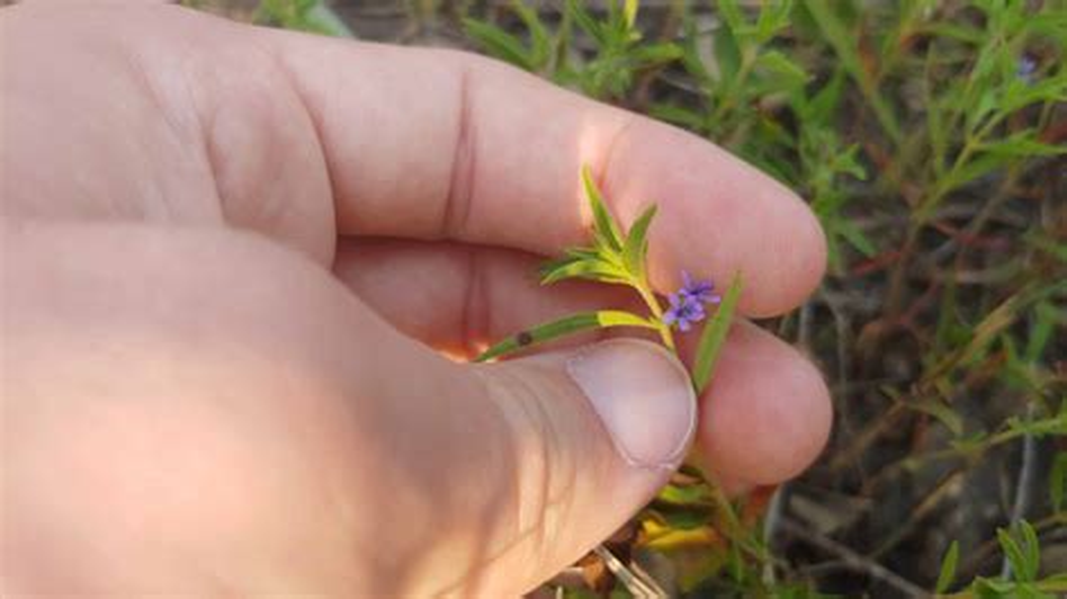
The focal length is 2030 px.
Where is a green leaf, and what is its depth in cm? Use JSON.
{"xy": [563, 329], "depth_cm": 20.1}
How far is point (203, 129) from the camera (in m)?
0.201
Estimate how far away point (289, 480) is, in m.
0.157
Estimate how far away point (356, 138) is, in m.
0.215
